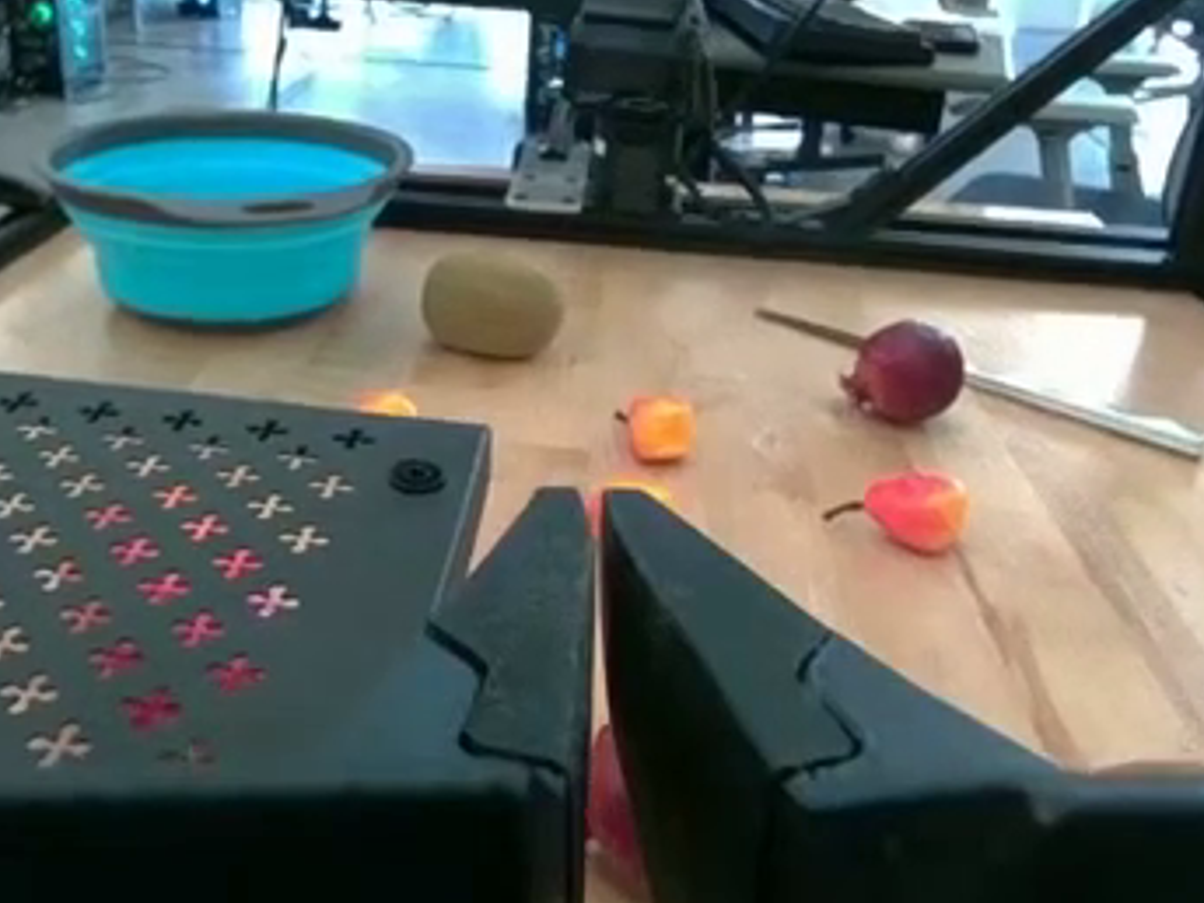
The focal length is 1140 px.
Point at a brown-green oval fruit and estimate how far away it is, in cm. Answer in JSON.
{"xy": [491, 302], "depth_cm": 56.0}
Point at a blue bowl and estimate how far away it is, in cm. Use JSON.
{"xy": [218, 201], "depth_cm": 55.3}
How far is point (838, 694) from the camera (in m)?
0.065
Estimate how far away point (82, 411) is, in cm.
20.5
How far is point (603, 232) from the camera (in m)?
0.744
